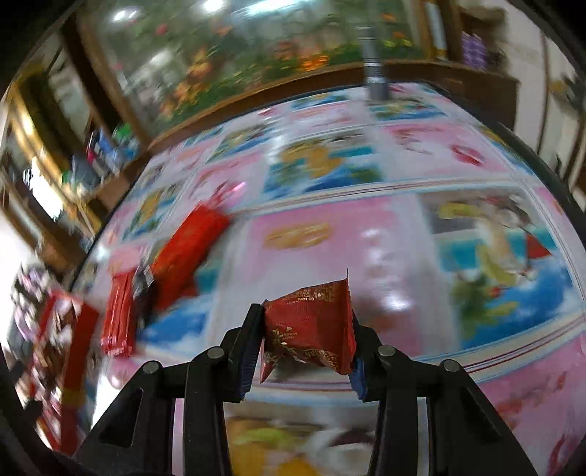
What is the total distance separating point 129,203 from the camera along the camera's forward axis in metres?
0.406

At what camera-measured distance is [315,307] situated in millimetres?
95

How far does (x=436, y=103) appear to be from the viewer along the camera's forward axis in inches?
10.91

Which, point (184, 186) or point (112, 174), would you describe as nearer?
point (184, 186)

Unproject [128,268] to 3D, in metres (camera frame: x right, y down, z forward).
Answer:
(-0.226, 0.023, 0.235)

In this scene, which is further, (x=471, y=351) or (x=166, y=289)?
(x=166, y=289)

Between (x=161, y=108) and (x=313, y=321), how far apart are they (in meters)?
1.531

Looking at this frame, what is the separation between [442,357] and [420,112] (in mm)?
340

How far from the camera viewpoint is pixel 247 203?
0.224 metres

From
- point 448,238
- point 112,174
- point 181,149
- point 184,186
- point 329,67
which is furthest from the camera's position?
point 112,174

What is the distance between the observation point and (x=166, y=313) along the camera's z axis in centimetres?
16.7

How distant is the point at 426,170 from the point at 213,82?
128.7cm

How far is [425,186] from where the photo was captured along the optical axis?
0.551 ft

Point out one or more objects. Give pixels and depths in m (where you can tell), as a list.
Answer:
- box (59, 359)
- dark red snack packet (311, 330): 0.090 m

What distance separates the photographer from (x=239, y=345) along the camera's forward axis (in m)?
0.082

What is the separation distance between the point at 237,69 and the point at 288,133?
1043mm

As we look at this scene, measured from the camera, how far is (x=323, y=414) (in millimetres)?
94

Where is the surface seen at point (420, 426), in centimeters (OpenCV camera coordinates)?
(6.0, 8.6, 7.4)
